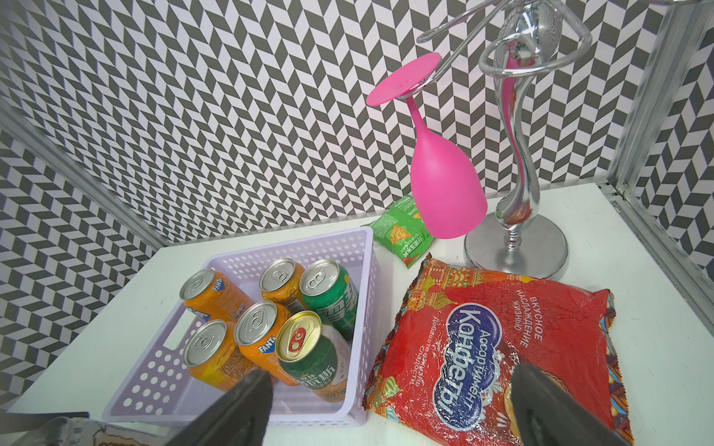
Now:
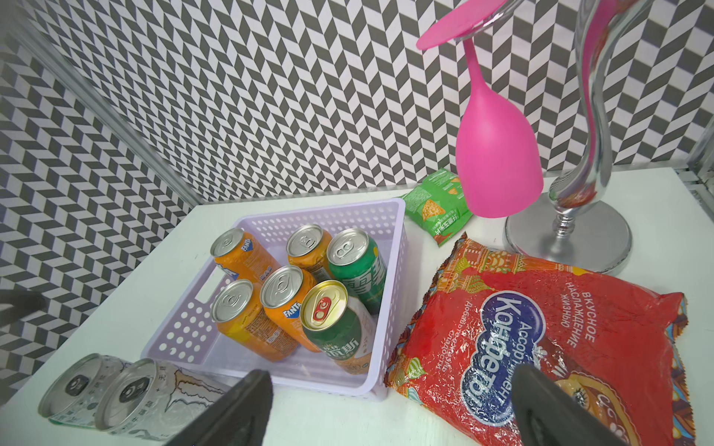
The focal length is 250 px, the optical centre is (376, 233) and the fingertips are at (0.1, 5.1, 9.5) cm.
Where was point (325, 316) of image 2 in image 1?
[300, 346]
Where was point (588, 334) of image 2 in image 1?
[537, 334]
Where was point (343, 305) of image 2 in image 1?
[318, 334]
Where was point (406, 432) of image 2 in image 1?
out of view
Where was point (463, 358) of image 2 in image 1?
[433, 371]
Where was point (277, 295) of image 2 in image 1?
[252, 331]
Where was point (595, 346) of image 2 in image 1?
[543, 344]
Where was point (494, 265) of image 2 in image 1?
[455, 281]
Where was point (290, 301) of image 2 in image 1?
[265, 336]
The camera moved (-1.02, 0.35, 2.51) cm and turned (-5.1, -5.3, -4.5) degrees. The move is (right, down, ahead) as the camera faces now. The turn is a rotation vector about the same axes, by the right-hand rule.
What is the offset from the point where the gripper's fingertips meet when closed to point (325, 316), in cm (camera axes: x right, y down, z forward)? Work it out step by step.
In image 1: (300, 346)
Lens distortion: small
Corrected for the turn = (300, 346) rotated by (5.1, 5.3, 4.5) degrees = (320, 313)
Parallax in x = 320 - 325 = -5 px, too small to triangulate
Estimated depth ≈ 25.5 cm
Right of the camera ≈ -5.3 cm
Down from the camera ≈ 7.9 cm
Offset = (right, down, depth) - fingertips = (-5.3, 7.9, 25.5) - (0.1, 5.1, 9.5) = (-5.4, 2.8, 16.0) cm
Between the fingers? no
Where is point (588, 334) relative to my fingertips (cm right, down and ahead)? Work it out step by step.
In image 1: (537, 334)
Lens distortion: small
Corrected for the turn = (537, 334) rotated by (5.1, 5.3, 4.5) degrees = (557, 328)
Parallax in x = 557 - 588 = -31 px
Pixels from centre = 557 - 376 = 181 px
Depth = (focal length · move right - pixels from centre · move ahead) / parallax = (250 · (-1.02) - 181 · 2.51) / (-31) = (-255 - 454.31) / (-31) = -709.31 / (-31) = 22.9 cm
Right of the camera ≈ 19.4 cm
Down from the camera ≈ 8.6 cm
Offset = (right, down, depth) - fingertips = (19.4, 8.6, 22.9) - (0.1, 5.1, 9.5) = (19.3, 3.5, 13.4) cm
Between the fingers? no
